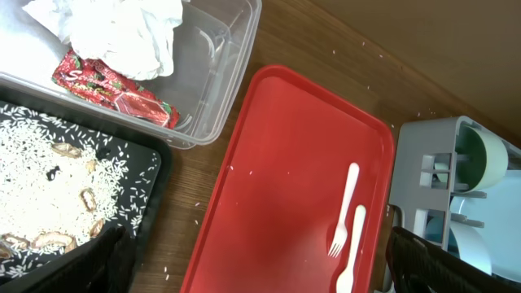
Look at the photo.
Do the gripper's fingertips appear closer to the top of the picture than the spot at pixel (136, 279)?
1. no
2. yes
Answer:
2.
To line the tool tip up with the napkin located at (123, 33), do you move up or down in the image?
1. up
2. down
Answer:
1.
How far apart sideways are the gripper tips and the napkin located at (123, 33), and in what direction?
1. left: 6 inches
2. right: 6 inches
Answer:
1.
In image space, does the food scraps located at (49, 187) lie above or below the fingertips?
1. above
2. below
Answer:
1.
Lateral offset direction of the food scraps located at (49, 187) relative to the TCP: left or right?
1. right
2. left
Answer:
2.
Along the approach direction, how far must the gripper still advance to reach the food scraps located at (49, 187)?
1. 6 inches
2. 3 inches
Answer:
1.
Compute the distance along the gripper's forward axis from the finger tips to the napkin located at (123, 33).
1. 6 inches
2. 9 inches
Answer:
2.
